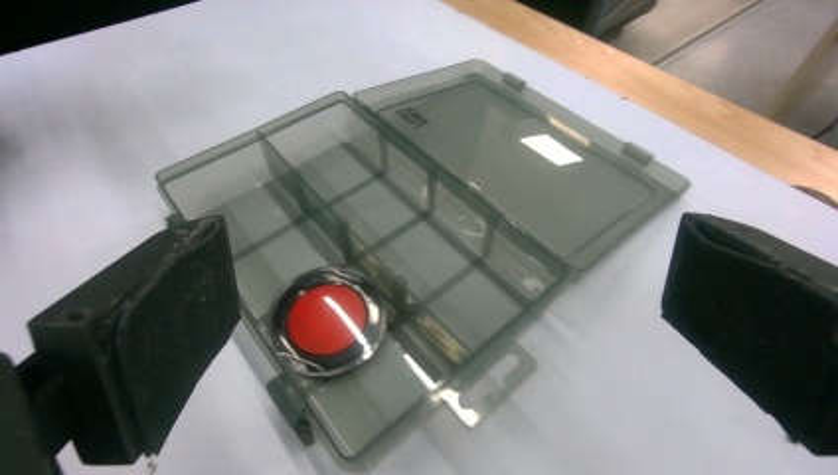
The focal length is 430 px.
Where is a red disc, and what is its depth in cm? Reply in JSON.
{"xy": [327, 311], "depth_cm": 22.9}
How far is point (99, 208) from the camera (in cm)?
28.6
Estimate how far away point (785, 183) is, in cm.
32.3
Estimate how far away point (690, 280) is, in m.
0.080
